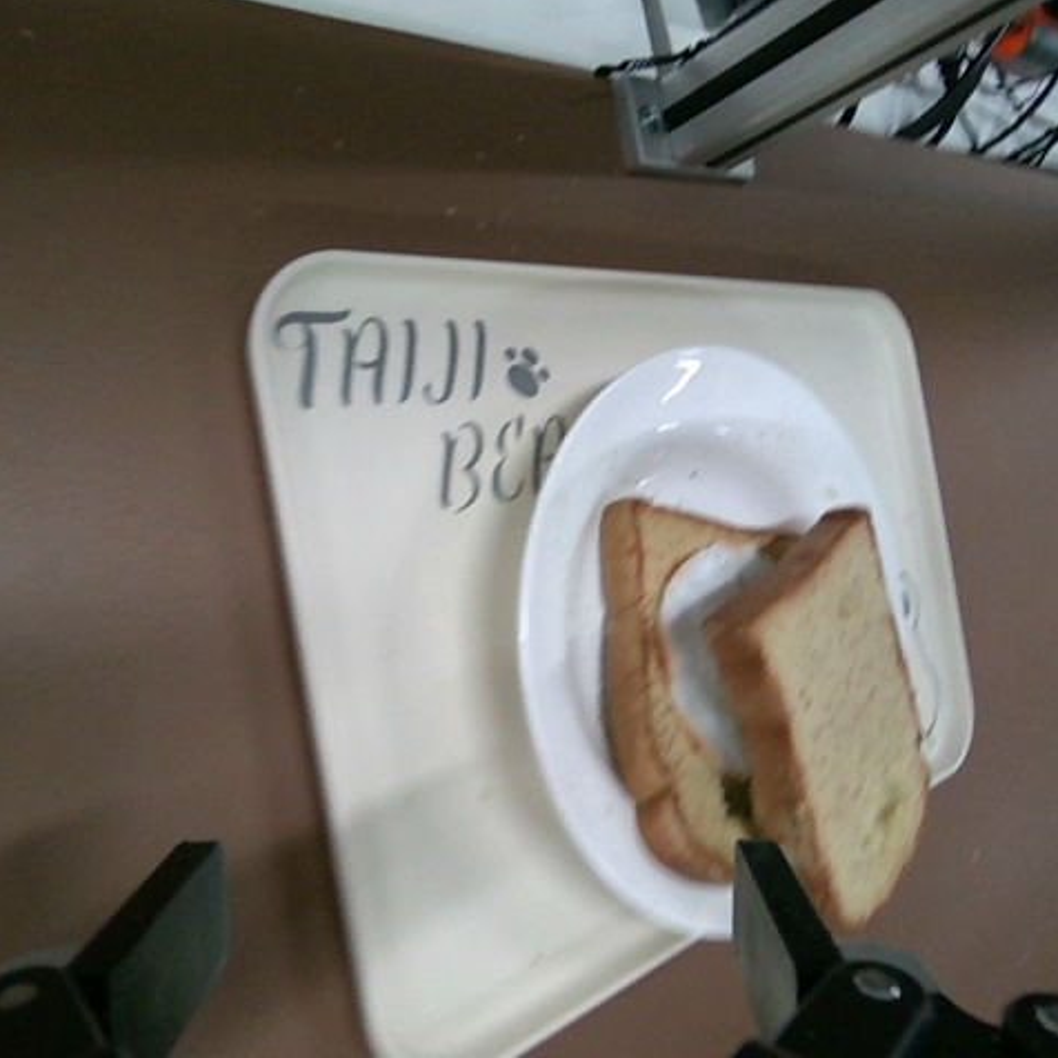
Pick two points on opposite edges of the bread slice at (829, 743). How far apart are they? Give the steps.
True size ≈ 14.1 cm
Edge pixels: (784, 557), (871, 911)
Size in the image = √((871 - 784)² + (911 - 557)²) = 365 px
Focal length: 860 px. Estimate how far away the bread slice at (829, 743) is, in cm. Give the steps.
Depth = focal length · true size / size in the image = 860 · 14.1 / 365 = 33.2 cm
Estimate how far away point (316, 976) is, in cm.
25.8
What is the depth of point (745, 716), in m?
0.299
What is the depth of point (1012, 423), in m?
0.583
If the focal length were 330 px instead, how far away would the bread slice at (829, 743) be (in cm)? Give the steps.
Depth = focal length · true size / size in the image = 330 · 14.1 / 365 = 12.7 cm
